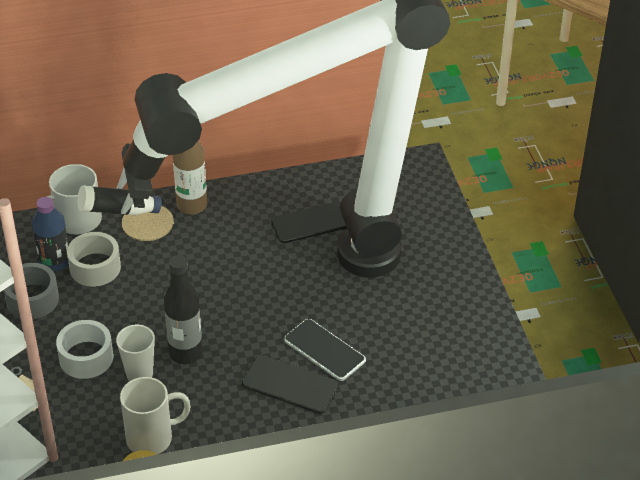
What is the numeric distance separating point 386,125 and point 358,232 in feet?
0.78

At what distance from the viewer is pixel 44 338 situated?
2788 millimetres

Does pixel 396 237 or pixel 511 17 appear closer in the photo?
pixel 396 237

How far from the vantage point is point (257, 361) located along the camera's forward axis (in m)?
2.74

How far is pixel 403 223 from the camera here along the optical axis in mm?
3000

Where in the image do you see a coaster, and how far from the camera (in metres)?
(148,225), 2.986 metres

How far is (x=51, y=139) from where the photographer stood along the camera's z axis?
3.25m

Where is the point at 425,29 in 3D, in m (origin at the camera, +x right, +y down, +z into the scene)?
(0.171, -0.341, 2.518)

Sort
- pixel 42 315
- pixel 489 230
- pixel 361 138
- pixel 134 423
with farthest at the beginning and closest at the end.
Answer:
1. pixel 489 230
2. pixel 361 138
3. pixel 42 315
4. pixel 134 423

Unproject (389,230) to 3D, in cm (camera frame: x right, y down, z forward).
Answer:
(12.7, -1.7, 283.0)

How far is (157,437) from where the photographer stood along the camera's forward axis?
257.9cm

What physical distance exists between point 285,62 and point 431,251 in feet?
2.01

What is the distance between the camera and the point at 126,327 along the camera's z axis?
105.58 inches

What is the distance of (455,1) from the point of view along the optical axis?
16.363ft

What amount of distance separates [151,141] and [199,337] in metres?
0.42

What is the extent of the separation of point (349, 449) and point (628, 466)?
17.83 inches

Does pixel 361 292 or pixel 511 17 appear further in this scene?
pixel 511 17

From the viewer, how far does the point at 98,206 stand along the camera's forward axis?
8.629 feet
